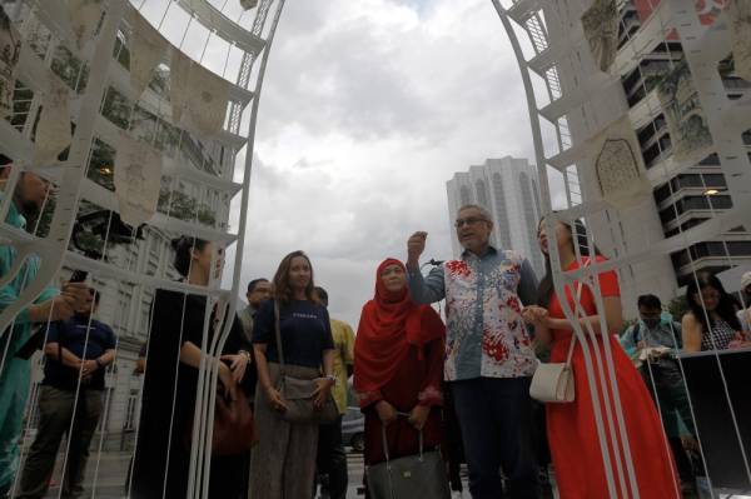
Question: How much farther from the viewer is the woman wearing glasses at pixel x=399, y=367 than the spot at pixel x=512, y=395? In centimetres, please.
Answer: 46 cm

Question: How much farther from the viewer is the black trouser at pixel x=671, y=408 than the black handbag at pixel x=299, y=390? In centimetres, please.
Answer: 58 cm

Question: How much farther from the viewer is the batik shirt at pixel x=483, y=313 than the spot at pixel x=182, y=108? In centimetres, please.
Answer: 52 cm

Question: How far away does the red hijab sit from the point where this was shot? In centimetres, please.
Answer: 312 cm

Question: What's the camera depth reading for the spot at pixel x=466, y=270? In centimetres, please.
Answer: 297 cm

Question: What's the distance to the spot at pixel x=291, y=422 from the camera position? In centimetres, please.
Answer: 292 cm

Question: From the woman wearing glasses at pixel x=399, y=367, how far is the black handbag at pixel x=299, y=390? In centimetres, please.
Answer: 57 cm

